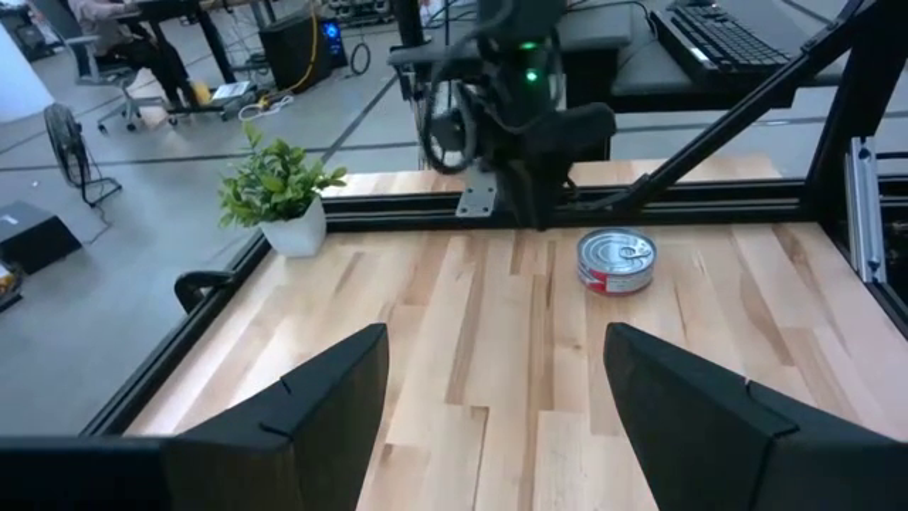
(1) Say whether the arm needs to shift left or right to align with the can near (616, 253). Tell me briefly.
Solution: Right, as far as I can tell.
(2) How far must I push the gripper forward so the fingertips line up with the can near (616, 253)? Tell me briefly.
Solution: 15.3 in.
